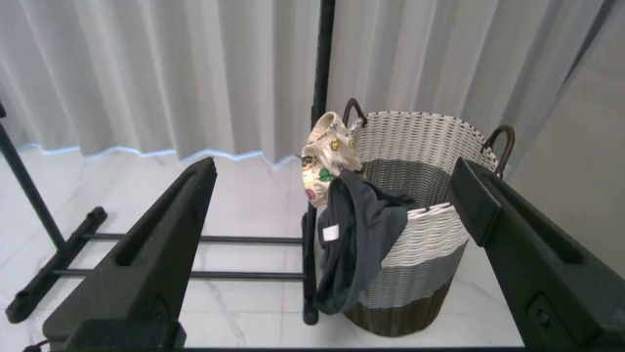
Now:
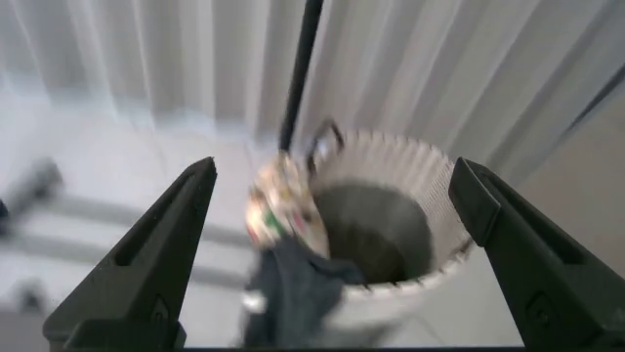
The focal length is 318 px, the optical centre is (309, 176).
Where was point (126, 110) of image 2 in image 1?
[152, 151]
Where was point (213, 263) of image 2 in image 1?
[262, 264]
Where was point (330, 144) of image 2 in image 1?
[356, 119]
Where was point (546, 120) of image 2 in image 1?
[538, 86]
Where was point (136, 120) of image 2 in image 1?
[163, 158]
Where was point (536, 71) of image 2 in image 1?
[517, 43]
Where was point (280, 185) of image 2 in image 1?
[331, 138]
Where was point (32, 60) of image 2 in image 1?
[65, 121]
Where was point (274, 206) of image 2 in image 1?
[328, 160]
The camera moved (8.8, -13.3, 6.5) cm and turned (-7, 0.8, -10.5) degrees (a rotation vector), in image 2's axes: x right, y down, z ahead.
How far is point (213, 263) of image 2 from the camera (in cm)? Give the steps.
In image 1: (262, 264)
Lens distortion: small
With the camera's turn undone = (262, 264) rotated by (7, -0.8, 10.5) degrees = (247, 214)
Shift in y = 214 − 263 = -49 px
Pixels from centre = 214 − 176 = 38 px
Depth = (focal length × move down − pixels from centre × move ahead) ÷ shift = (318 × (-13.3) − 38 × 6.5) ÷ (-49) = (-4229.4 − 247) ÷ (-49) = -4476.4 ÷ (-49) = 91.4 cm
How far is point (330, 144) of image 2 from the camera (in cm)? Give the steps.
In image 1: (356, 119)
Lens distortion: small
With the camera's turn undone = (356, 119) rotated by (7, -0.8, 10.5) degrees = (366, 88)
Shift in y = 88 − 144 = -56 px
Pixels from centre = 88 − 176 = -88 px
Depth = (focal length × move down − pixels from centre × move ahead) ÷ shift = (318 × (-13.3) − (-88) × 6.5) ÷ (-56) = (-4229.4 − (-572)) ÷ (-56) = -3657.4 ÷ (-56) = 65.3 cm
